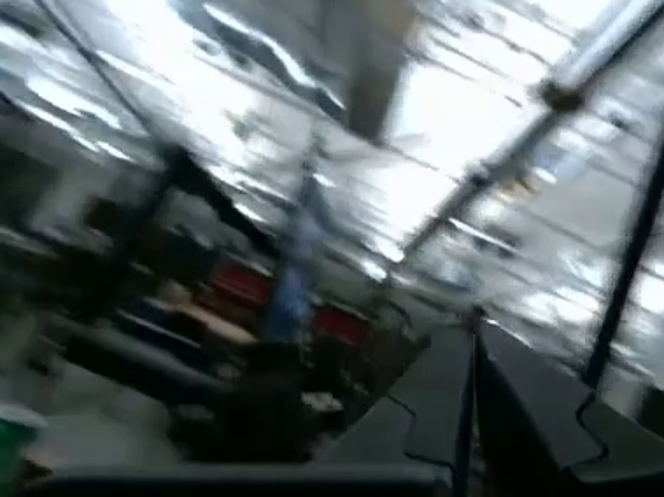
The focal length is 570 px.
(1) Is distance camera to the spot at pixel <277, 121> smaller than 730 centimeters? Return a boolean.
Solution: True
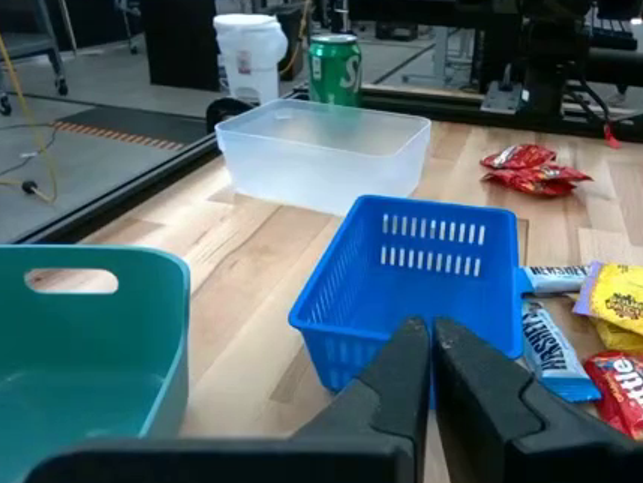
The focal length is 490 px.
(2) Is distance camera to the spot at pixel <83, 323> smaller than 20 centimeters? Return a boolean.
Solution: False
